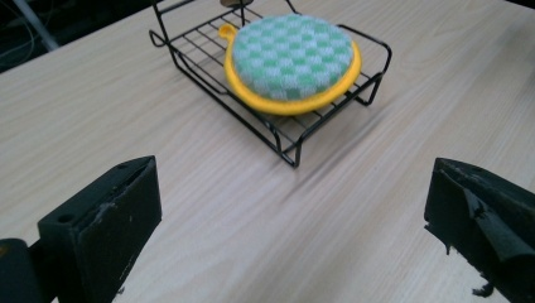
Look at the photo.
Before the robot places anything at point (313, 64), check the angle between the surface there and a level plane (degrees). 2°.
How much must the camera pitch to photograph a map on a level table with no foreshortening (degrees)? 35°.
